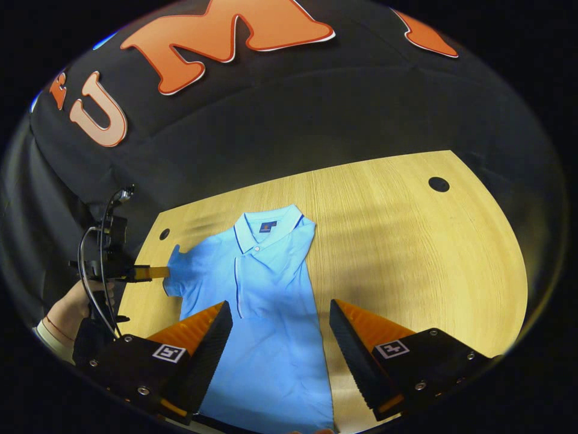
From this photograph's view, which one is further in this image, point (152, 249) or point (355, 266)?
point (152, 249)

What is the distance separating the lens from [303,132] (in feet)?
1.291

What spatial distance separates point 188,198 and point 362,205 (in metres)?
0.546

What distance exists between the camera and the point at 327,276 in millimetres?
314

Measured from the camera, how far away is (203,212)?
22.91 inches

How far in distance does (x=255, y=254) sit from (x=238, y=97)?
36.8 cm

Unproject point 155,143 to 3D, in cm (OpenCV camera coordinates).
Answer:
(-34.6, -22.4, 38.3)

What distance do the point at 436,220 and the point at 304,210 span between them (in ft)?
0.970

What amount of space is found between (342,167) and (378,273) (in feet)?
1.111

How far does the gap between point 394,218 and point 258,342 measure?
0.359m

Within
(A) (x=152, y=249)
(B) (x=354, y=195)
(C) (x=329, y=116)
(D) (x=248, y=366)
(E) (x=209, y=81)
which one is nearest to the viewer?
(D) (x=248, y=366)

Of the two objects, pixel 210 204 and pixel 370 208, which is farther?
pixel 210 204

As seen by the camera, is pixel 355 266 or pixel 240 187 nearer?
pixel 355 266

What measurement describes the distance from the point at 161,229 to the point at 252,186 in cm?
40.5

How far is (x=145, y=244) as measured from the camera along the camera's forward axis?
58.9cm

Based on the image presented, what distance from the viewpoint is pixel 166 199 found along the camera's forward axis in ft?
1.914

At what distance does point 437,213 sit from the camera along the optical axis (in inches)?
12.33

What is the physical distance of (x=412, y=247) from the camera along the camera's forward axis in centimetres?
29.1

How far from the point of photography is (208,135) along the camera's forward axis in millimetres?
385

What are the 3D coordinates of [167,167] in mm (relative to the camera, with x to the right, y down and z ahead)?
(-350, -169, 466)

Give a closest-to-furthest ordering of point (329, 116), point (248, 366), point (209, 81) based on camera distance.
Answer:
point (248, 366), point (209, 81), point (329, 116)

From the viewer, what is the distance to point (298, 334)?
24.9cm

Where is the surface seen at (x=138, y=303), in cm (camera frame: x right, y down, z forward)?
(-45.6, 29.9, 39.7)
